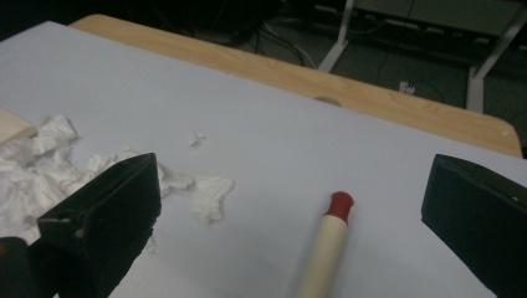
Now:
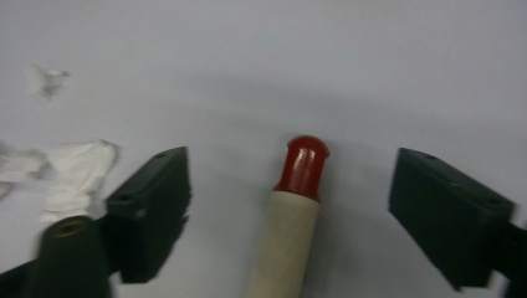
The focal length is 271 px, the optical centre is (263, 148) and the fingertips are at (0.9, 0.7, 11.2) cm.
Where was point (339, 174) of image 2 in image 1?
[357, 220]
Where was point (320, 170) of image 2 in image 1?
[348, 211]
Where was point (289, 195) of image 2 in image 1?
[333, 217]
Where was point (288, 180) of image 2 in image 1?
[333, 210]
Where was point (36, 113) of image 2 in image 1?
[188, 155]
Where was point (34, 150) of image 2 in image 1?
[185, 174]
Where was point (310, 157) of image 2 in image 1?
[344, 202]
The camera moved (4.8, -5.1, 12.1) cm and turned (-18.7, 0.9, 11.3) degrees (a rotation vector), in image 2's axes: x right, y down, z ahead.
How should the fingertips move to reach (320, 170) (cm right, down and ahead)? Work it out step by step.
In image 1: (348, 211)
Lens distortion: small
Corrected for the turn = (348, 211) rotated by (18.7, -0.9, -11.3) degrees = (344, 105)
Shift in y = 105 - 170 = -65 px
Pixels from centre = 105 - 148 = -43 px
Depth = (focal length * move down - pixels from centre * move ahead) / shift = (271 * (-5.1) - (-43) * 12.1) / (-65) = (-1382.1 - (-520.3)) / (-65) = -861.8 / (-65) = 13.3 cm
Right of the camera = (x - centre x) * depth / focal length = (320 - 263) * 13.3 / 271 = 2.8 cm
Down from the camera = (y - centre y) * depth / focal length = (170 - 148) * 13.3 / 271 = 1.1 cm
Offset = (right, down, depth) - fingertips = (2.8, 1.1, 13.3) - (0.9, 0.7, 11.2) = (1.9, 0.4, 2.1) cm
Between the fingers? no
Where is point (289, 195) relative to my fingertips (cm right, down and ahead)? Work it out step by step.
In image 1: (333, 217)
Lens distortion: small
Corrected for the turn = (333, 217) rotated by (18.7, -0.9, -11.3) degrees = (330, 113)
Shift in y = 113 - 195 = -82 px
Pixels from centre = 113 - 148 = -35 px
Depth = (focal length * move down - pixels from centre * move ahead) / shift = (271 * (-5.1) - (-35) * 12.1) / (-82) = (-1382.1 - (-423.5)) / (-82) = -958.6 / (-82) = 11.7 cm
Right of the camera = (x - centre x) * depth / focal length = (289 - 263) * 11.7 / 271 = 1.1 cm
Down from the camera = (y - centre y) * depth / focal length = (195 - 148) * 11.7 / 271 = 2.0 cm
Offset = (right, down, depth) - fingertips = (1.1, 2.0, 11.7) - (0.9, 0.7, 11.2) = (0.2, 1.3, 0.5) cm
Between the fingers? maybe
